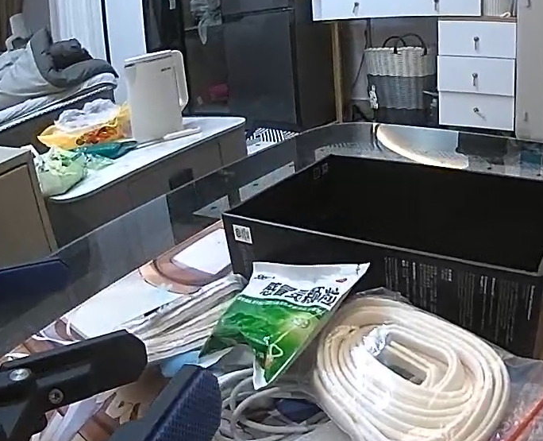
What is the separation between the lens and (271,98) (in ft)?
8.413

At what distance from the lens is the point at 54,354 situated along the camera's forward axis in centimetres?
14.6

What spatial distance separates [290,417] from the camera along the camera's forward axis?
0.744 ft

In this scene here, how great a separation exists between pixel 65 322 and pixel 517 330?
30.3 centimetres

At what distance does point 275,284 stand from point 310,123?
93.27 inches

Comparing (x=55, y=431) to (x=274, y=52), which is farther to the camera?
(x=274, y=52)

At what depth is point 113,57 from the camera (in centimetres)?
334.6

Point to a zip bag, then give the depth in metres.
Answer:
[413, 385], 0.161 metres

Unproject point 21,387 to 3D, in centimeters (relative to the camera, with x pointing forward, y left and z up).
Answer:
(13.0, 8.0, -4.8)

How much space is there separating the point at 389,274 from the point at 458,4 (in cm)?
193.8

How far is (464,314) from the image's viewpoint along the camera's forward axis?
7.92 inches

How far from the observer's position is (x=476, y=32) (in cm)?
178.8

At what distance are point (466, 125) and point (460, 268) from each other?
198.6 cm

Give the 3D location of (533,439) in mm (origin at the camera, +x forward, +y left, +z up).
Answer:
(135, -84, -75)

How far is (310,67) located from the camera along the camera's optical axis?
242.4 cm

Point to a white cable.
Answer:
[256,417]

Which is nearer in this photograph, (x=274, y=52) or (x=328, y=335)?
(x=328, y=335)

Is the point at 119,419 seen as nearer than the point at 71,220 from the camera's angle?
Yes

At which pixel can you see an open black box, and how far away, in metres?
(398, 226), 0.338 metres

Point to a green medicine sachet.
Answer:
(295, 314)

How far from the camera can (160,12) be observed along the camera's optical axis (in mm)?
2953
